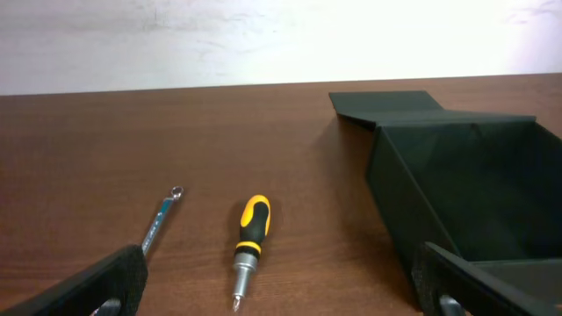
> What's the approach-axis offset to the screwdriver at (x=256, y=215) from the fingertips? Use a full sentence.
The axial distance from the jaws to the screwdriver at (x=256, y=215) is 16.7cm.
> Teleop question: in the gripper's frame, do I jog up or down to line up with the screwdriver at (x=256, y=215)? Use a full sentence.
In the gripper frame, pointing straight at the screwdriver at (x=256, y=215) requires the gripper to move down.
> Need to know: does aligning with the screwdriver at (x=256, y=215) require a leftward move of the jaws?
yes
